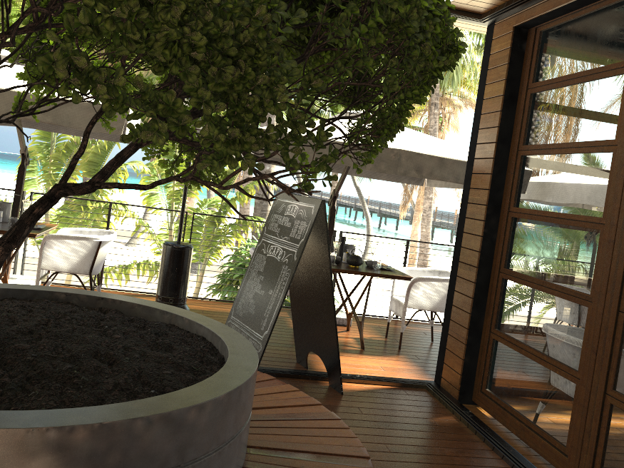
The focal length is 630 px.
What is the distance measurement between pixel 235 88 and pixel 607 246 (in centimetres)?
302

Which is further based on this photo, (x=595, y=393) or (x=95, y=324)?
(x=595, y=393)

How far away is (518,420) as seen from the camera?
4.24 meters

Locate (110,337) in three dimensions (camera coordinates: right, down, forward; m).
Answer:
(-0.72, 0.37, 2.28)

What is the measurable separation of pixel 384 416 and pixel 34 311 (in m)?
2.58

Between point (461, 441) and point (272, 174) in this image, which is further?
point (461, 441)

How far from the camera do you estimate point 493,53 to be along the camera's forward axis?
16.1 feet

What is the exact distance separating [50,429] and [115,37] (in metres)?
0.93

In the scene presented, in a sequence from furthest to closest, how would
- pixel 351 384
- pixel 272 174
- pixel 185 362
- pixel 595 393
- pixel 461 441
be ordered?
pixel 351 384
pixel 461 441
pixel 595 393
pixel 185 362
pixel 272 174

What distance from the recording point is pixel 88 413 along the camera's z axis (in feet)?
5.10

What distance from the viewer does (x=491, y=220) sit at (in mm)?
4747

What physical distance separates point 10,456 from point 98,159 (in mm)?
10310

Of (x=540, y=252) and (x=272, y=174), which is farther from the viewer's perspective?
(x=540, y=252)

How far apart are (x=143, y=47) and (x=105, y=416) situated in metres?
0.96

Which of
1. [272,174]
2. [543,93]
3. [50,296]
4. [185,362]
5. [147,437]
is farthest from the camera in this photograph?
[543,93]

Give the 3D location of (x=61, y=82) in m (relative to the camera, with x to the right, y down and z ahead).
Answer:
(-1.19, -0.72, 2.96)

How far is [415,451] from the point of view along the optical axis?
381 centimetres

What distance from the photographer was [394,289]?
21.9 ft

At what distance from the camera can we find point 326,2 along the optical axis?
48.2 inches

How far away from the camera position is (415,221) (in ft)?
92.7

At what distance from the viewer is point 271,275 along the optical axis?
4.62m

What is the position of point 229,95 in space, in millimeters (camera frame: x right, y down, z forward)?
(-157, -264, 1200)

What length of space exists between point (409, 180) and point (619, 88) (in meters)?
4.16
